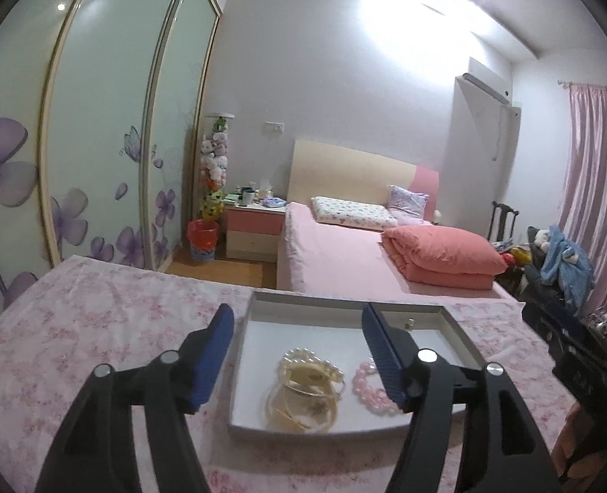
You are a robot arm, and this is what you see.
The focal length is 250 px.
(1) please estimate depth for the surface at (286, 408)
In meters, please.
Solution: 0.194
(2) From the camera, how far is the surface at (307, 362)? In meters, please.
Solution: 0.230
(3) Which one is more in the foreground, the surface at (499, 265) or the surface at (339, 124)?
Solution: surface at (499, 265)
